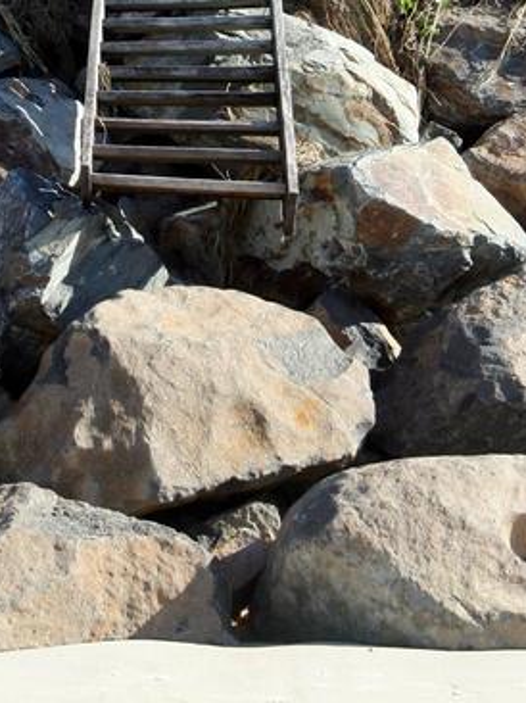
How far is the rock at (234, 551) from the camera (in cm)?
526.6
